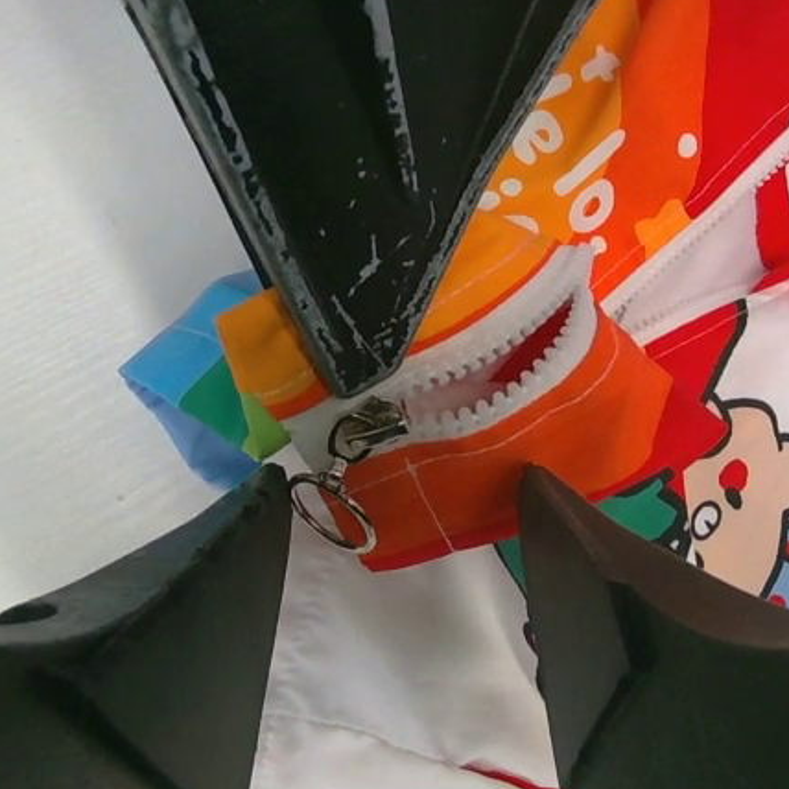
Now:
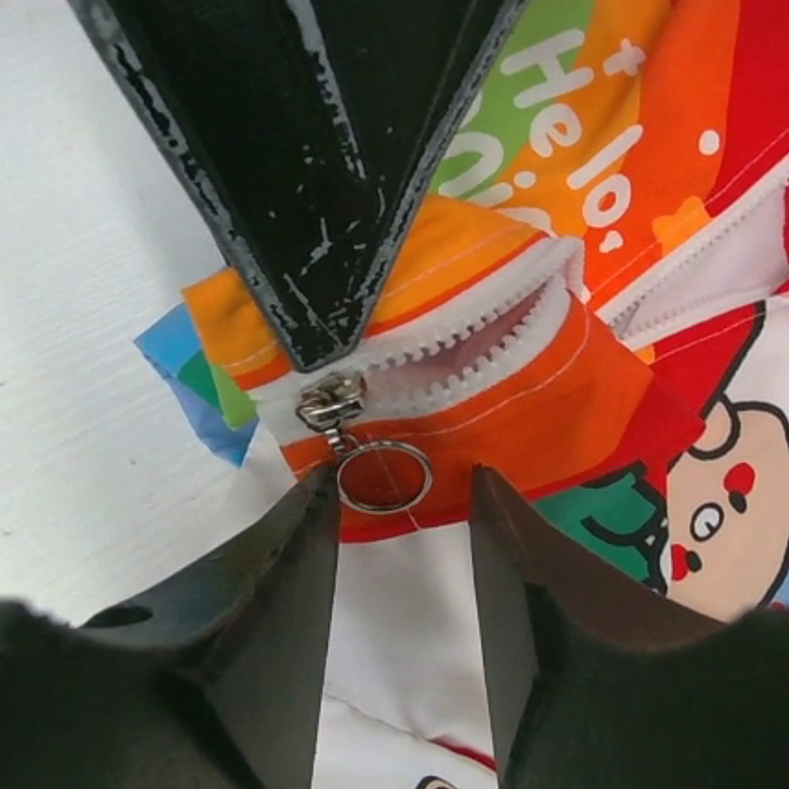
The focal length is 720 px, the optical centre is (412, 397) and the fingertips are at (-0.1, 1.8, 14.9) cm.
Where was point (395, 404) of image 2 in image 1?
[439, 425]
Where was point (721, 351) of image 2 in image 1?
[708, 350]
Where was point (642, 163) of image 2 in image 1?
[625, 167]
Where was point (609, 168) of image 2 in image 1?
[593, 174]
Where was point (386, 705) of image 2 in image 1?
[416, 735]
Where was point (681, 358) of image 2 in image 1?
[672, 359]
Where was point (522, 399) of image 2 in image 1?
[562, 412]
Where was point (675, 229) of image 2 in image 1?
[657, 232]
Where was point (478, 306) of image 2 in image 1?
[516, 319]
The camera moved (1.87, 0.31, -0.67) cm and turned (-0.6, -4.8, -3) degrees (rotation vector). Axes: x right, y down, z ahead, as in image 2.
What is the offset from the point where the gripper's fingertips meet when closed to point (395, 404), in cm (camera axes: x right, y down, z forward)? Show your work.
Same point in image 1: (439, 425)
Lens distortion: small
Corrected for the turn = (439, 425) rotated by (0.6, 4.8, 3) degrees = (498, 421)
Parallax in x = 498 − 395 = 103 px
Pixels from centre = 498 − 412 = 86 px
Depth = (focal length × move right − pixels from centre × move ahead) / parallax = (720 × 1.87 − 86 × (-0.67)) / 103 = (1346.4 − (-57.62)) / 103 = 1404.02 / 103 = 13.6 cm
Right of the camera = (x − centre x) × depth / focal length = (395 − 412) × 13.6 / 720 = -0.3 cm
Down from the camera = (y − centre y) × depth / focal length = (404 − 397) × 13.6 / 720 = 0.1 cm
From the fingertips = (right, down, depth) − fingertips = (-0.3, 0.1, 13.6) − (-0.1, 1.8, 14.9) = (-0.2, -1.7, -1.3) cm
Would the fingertips close on that exact spot? no
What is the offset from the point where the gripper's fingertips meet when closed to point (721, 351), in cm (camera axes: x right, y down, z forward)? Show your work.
Same point in image 1: (708, 350)
Lens distortion: small
Corrected for the turn = (708, 350) rotated by (0.6, 4.8, 3) degrees = (784, 358)
Parallax in x = 784 − 721 = 63 px
Pixels from centre = 784 − 412 = 372 px
Depth = (focal length × move right − pixels from centre × move ahead) / parallax = (720 × 1.87 − 372 × (-0.67)) / 63 = (1346.4 − (-249.24)) / 63 = 1595.64 / 63 = 25.3 cm
Right of the camera = (x − centre x) × depth / focal length = (721 − 412) × 25.3 / 720 = 10.9 cm
Down from the camera = (y − centre y) × depth / focal length = (351 − 397) × 25.3 / 720 = -1.6 cm
From the fingertips = (right, down, depth) − fingertips = (10.9, -1.6, 25.3) − (-0.1, 1.8, 14.9) = (11.0, -3.4, 10.4) cm
Would the fingertips close on that exact spot? no
